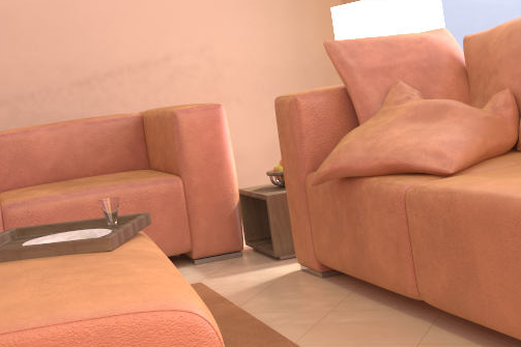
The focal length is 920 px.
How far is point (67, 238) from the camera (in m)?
2.456
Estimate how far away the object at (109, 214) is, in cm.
262.5
